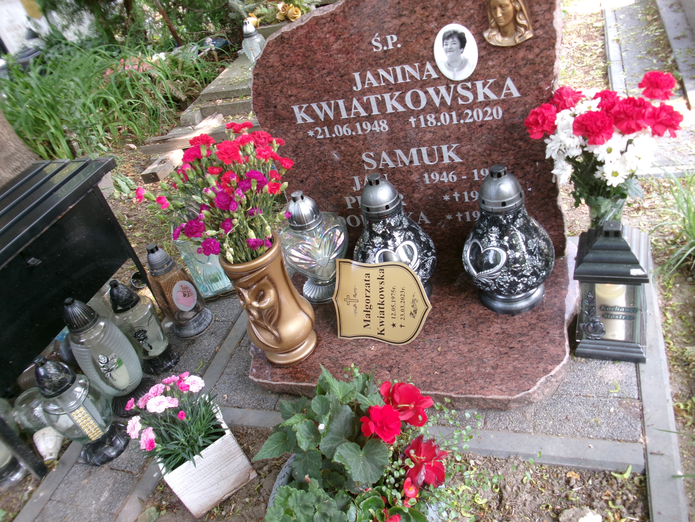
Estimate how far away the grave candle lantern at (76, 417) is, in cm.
127.1
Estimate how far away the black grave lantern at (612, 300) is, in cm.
117.4
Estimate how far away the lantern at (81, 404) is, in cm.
127.1
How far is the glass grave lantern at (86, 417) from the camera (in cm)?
127.1
